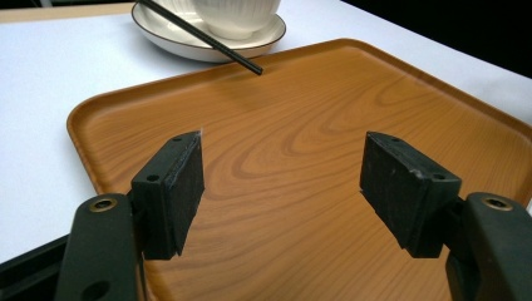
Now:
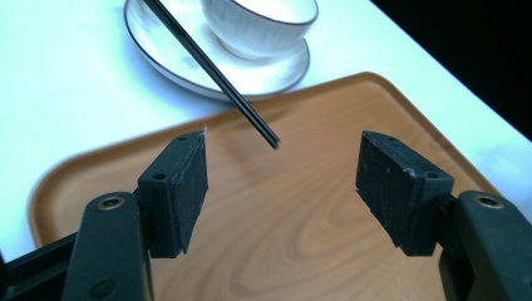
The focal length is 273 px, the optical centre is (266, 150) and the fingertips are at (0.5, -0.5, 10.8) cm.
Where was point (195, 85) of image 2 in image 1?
[188, 47]
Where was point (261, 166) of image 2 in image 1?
[254, 101]
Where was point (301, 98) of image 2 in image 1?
[285, 58]
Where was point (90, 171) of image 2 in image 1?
[110, 108]
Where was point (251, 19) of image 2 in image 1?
out of view
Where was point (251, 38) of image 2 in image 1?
[230, 14]
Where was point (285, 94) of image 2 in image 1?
[269, 54]
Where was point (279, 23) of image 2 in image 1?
out of view
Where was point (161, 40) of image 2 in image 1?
[158, 25]
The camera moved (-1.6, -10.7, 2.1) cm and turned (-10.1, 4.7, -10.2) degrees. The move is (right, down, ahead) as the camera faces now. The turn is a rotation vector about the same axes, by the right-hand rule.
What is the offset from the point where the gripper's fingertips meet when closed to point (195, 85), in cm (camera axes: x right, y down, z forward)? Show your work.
In image 1: (188, 47)
Lens distortion: small
Corrected for the turn = (188, 47) rotated by (10.1, -4.7, 10.2) degrees = (181, -32)
Shift in y = -32 − 85 = -117 px
Pixels from centre = -32 − 150 = -182 px
Depth = (focal length × move down − pixels from centre × move ahead) ÷ shift = (273 × (-10.7) − (-182) × 2.1) ÷ (-117) = (-2921.1 − (-382.2)) ÷ (-117) = -2538.9 ÷ (-117) = 21.7 cm
Right of the camera = (x − centre x) × depth ÷ focal length = (195 − 266) × 21.7 ÷ 273 = -5.6 cm
Down from the camera = (y − centre y) × depth ÷ focal length = (85 − 150) × 21.7 ÷ 273 = -5.2 cm
From the fingertips = (right, down, depth) − fingertips = (-5.6, -5.2, 21.7) − (0.5, -0.5, 10.8) = (-6.1, -4.7, 10.9) cm
Would closing now pinch that exact spot? no
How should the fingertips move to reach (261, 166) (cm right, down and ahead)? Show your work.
In image 1: (254, 101)
Lens distortion: small
Corrected for the turn = (254, 101) rotated by (10.1, -4.7, 10.2) degrees = (244, 45)
Shift in y = 45 − 166 = -121 px
Pixels from centre = 45 − 150 = -105 px
Depth = (focal length × move down − pixels from centre × move ahead) ÷ shift = (273 × (-10.7) − (-105) × 2.1) ÷ (-121) = (-2921.1 − (-220.5)) ÷ (-121) = -2700.6 ÷ (-121) = 22.3 cm
Right of the camera = (x − centre x) × depth ÷ focal length = (261 − 266) × 22.3 ÷ 273 = -0.4 cm
Down from the camera = (y − centre y) × depth ÷ focal length = (166 − 150) × 22.3 ÷ 273 = 1.3 cm
From the fingertips = (right, down, depth) − fingertips = (-0.4, 1.3, 22.3) − (0.5, -0.5, 10.8) = (-0.9, 1.8, 11.5) cm
Would closing now pinch that exact spot? no
